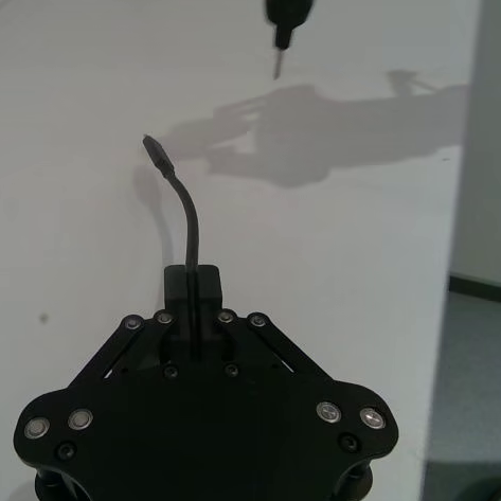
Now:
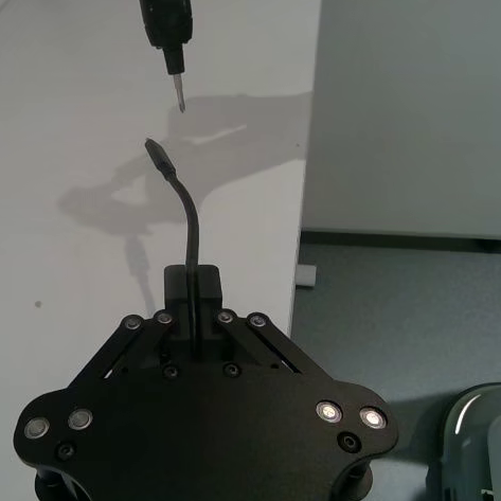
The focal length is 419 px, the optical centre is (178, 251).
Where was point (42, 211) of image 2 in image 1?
[89, 178]
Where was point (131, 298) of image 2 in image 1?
hidden
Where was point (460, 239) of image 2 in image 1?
out of view
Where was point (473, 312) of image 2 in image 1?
out of view
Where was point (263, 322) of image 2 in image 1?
on the gripper
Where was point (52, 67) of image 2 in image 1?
[129, 14]
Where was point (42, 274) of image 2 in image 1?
[74, 261]
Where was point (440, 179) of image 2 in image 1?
out of view
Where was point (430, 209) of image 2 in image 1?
out of view
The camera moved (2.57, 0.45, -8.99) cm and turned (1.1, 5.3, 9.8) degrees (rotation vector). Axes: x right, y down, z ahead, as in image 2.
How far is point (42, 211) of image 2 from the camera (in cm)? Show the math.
Same point in image 1: (89, 178)
Lens distortion: small
Without the rotation = (89, 178) rotated by (-1.1, -5.3, -9.8) degrees = (37, 204)
Disparity in y = 204 − 211 = -7 px, too small to triangulate
Estimated depth ≈ 37.2 cm
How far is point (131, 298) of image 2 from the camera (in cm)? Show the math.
Same point in image 1: hidden, so can't triangulate
Estimated depth ≈ 29.9 cm
